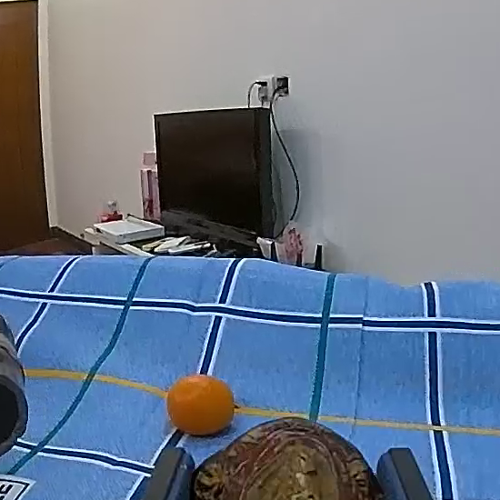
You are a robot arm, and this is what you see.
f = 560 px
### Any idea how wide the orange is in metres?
0.043 meters wide.

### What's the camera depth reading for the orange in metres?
Its depth is about 0.320 meters.

